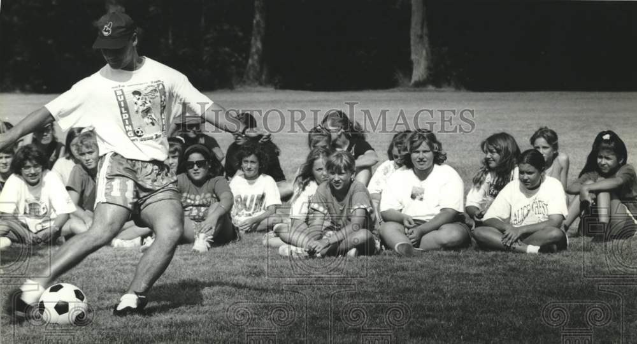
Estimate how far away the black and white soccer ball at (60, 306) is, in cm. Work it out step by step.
Opposite edges: (38, 303), (88, 303)
Physical span ≈ 27.9 cm
Span in pixels = 88 − 38 = 50 px
Focal length ≈ 1580 px
Distance = focal length × physical span ÷ span in pixels = 1580 × 27.9 ÷ 50 = 881.6 cm
